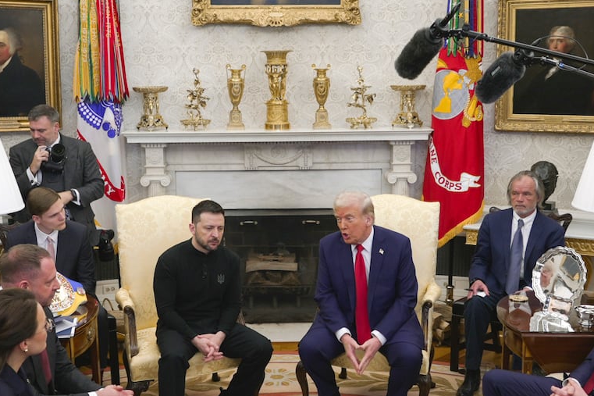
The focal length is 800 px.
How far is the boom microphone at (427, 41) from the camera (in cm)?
293.2
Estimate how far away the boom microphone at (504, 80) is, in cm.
284.8
